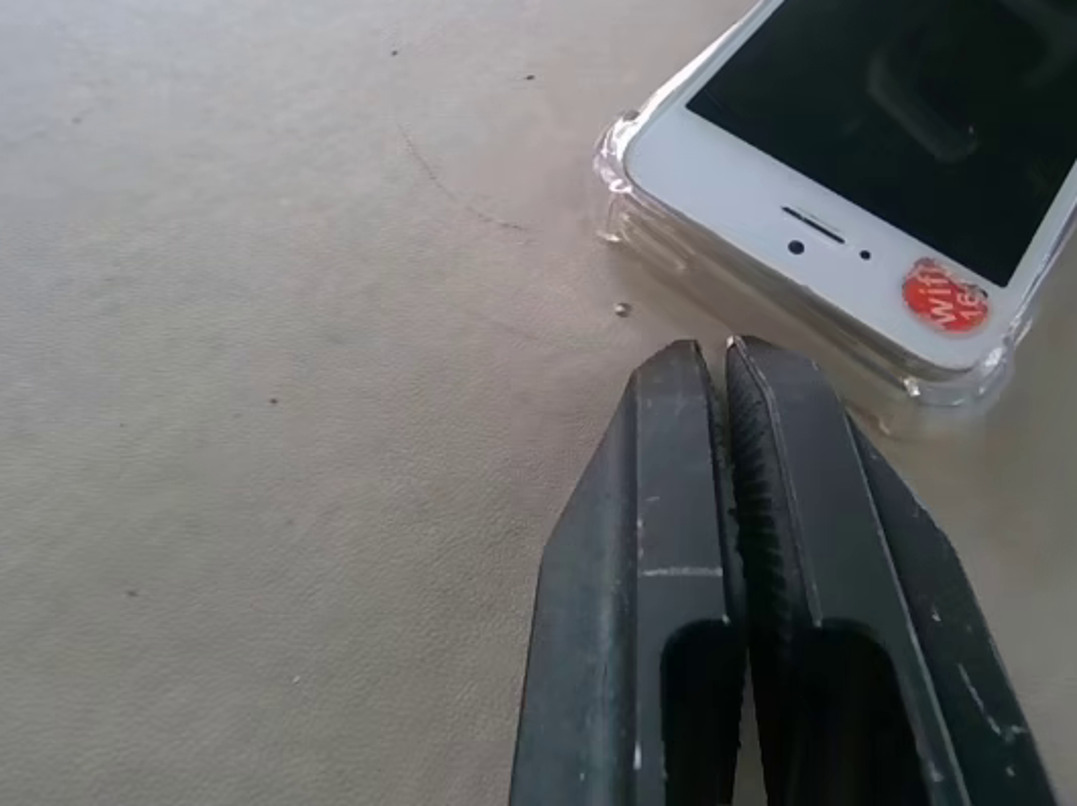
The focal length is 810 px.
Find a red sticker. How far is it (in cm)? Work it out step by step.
Location: (951, 306)
Edge pixels: (909, 276), (980, 324)
Size in pixels = √((980 - 909)² + (324 - 276)²) = 86 px
Physical size ≈ 1.0 cm
Depth = focal length × physical size / size in pixels = 810 × 1.0 / 86 = 9.4 cm
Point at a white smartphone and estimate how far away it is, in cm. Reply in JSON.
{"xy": [892, 135], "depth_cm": 11.3}
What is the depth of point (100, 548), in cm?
8.6
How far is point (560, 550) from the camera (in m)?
0.070
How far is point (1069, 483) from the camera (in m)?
0.097
